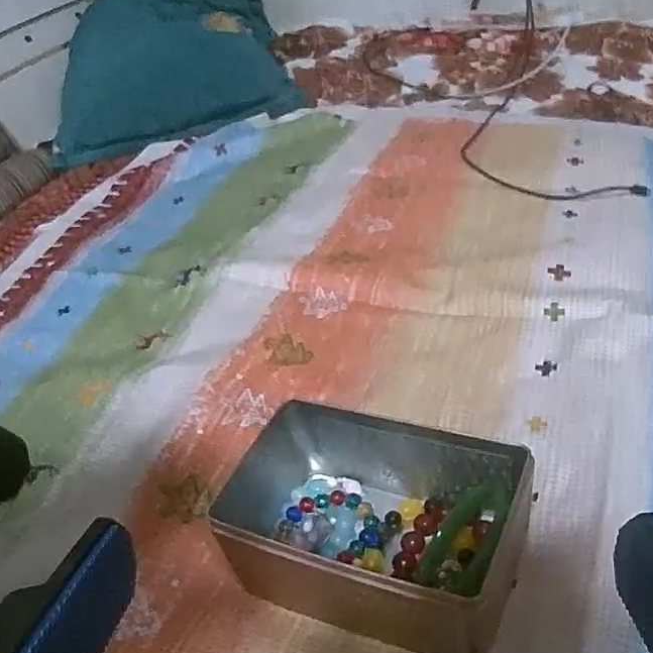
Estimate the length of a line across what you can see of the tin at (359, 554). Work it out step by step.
Physical size ≈ 11.1 cm
Opposite edges: (339, 628), (397, 420)
Size in pixels = sqrt((397 - 339)^2 + (628 - 420)^2) = 216 px
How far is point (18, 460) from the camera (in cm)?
11.8
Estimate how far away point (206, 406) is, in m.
0.42
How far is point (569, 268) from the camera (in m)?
0.51
